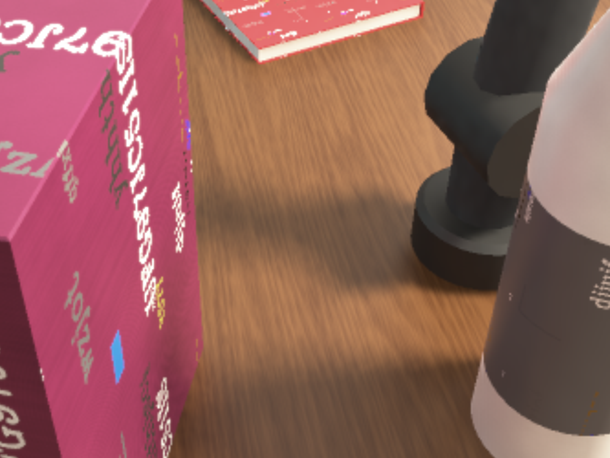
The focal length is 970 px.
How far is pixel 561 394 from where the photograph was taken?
410 millimetres

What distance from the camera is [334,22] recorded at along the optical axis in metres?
0.72

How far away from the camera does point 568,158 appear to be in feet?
1.13

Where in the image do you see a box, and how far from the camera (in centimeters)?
[26,272], 25.2 centimeters

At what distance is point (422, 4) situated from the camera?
2.439 ft

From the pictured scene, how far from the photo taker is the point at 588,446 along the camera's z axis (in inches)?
16.96

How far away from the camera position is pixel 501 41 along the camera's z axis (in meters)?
0.46

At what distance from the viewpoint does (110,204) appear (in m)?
0.31
